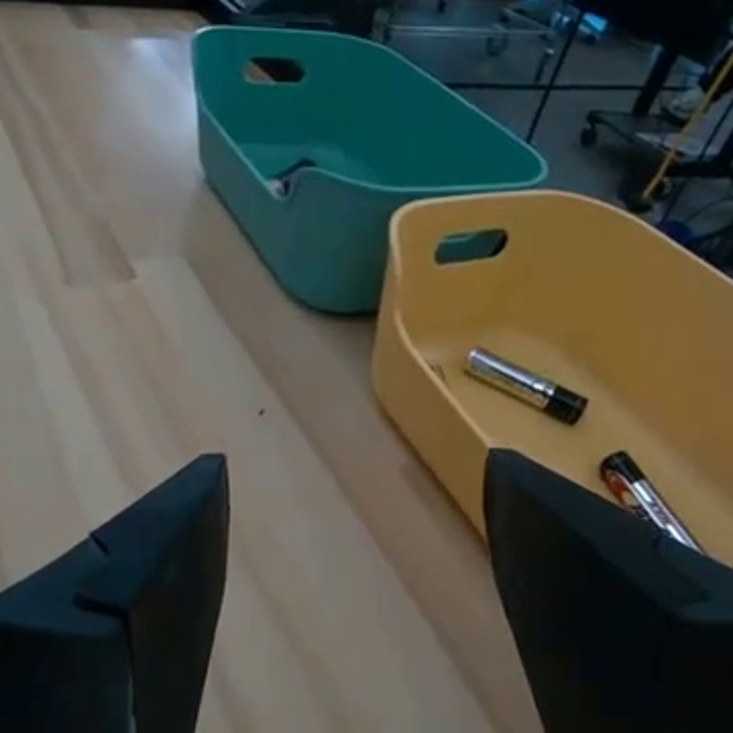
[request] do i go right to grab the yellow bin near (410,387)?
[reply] yes
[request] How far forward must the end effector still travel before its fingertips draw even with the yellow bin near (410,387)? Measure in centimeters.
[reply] about 8 centimeters
